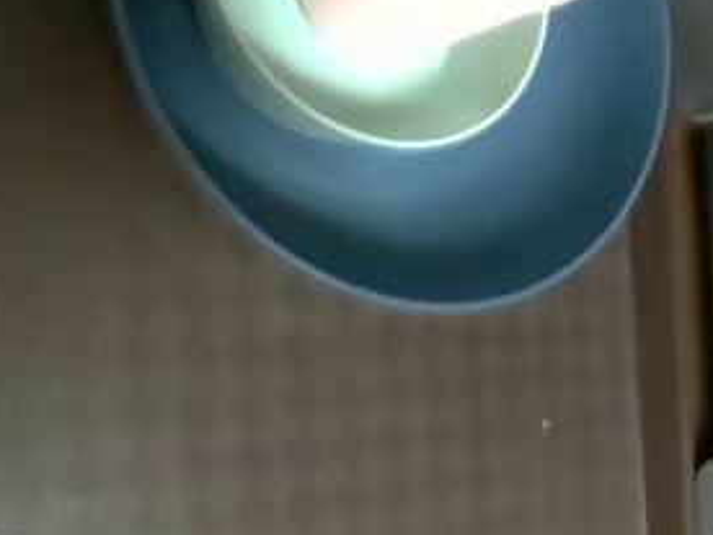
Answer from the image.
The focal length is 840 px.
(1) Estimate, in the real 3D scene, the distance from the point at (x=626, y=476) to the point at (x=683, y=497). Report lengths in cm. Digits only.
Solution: 3.3
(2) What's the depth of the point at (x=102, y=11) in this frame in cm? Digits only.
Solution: 26.2
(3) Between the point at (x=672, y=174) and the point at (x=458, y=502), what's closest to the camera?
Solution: point at (x=458, y=502)
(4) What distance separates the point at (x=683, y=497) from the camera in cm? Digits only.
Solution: 35.5
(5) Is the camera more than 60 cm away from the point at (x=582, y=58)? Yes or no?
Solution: no
